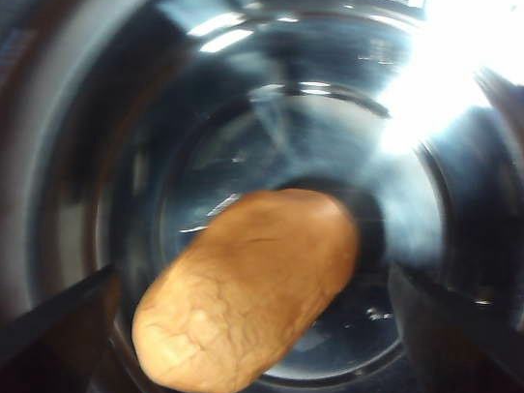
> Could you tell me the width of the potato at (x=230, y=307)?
4.6 cm.
